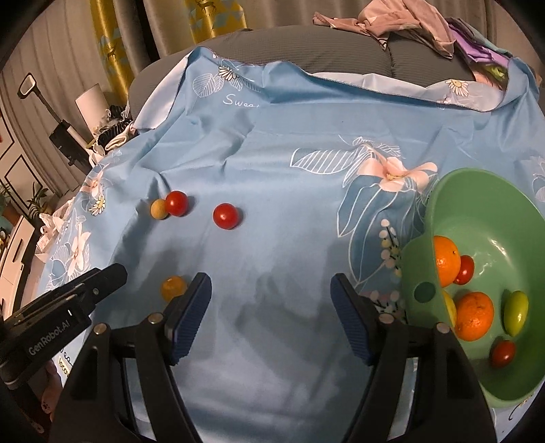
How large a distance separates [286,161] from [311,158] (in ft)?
0.094

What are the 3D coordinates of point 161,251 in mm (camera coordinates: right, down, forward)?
(-129, 33, 216)

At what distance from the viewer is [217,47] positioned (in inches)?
14.67

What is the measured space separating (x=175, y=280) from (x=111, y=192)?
0.783 ft

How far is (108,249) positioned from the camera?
0.746ft

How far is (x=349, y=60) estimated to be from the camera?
35.1cm

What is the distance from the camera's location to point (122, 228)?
23.2cm

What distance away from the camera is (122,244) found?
0.639 ft

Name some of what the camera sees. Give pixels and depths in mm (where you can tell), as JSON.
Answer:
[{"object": "green fruit", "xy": [515, 312]}, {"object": "green bowl", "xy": [477, 204]}, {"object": "small orange-yellow fruit", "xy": [173, 287], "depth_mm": 166}]

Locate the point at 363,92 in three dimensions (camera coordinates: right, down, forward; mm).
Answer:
(203, -294, 376)

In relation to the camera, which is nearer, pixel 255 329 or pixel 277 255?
pixel 255 329

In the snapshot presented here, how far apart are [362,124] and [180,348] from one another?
0.378m

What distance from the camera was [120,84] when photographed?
0.709 metres

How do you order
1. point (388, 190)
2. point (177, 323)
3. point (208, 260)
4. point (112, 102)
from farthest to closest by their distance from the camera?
point (112, 102) > point (208, 260) > point (388, 190) > point (177, 323)

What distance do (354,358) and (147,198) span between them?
11.27 inches

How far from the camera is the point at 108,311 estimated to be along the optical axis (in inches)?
6.37

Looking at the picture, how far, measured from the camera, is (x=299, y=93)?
0.404 m
